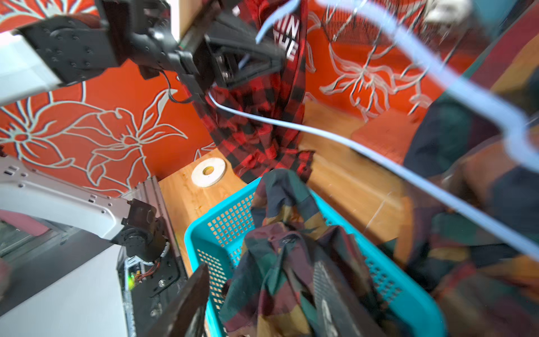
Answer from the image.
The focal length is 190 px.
Is the dark plaid shirt at [259, 146] right of the gripper or left of it?
a: left
b: right
a
